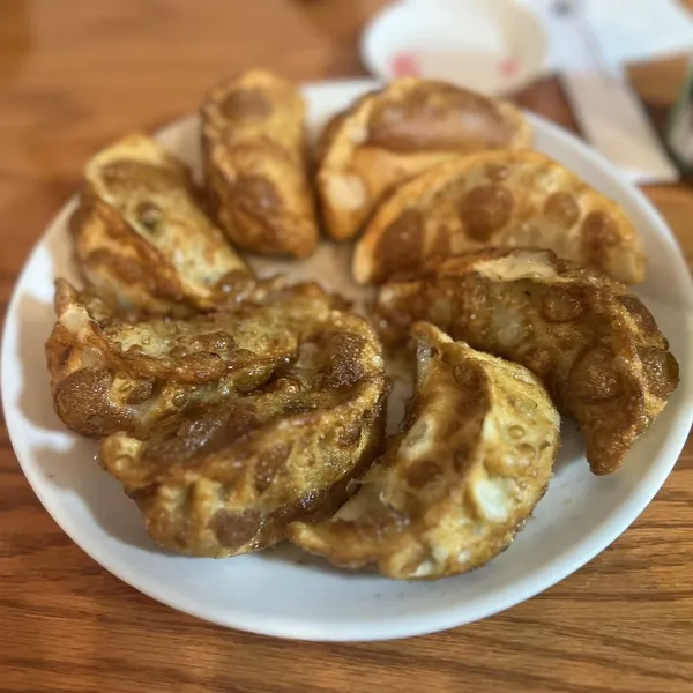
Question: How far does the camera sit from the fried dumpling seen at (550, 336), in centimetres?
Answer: 34.8 cm

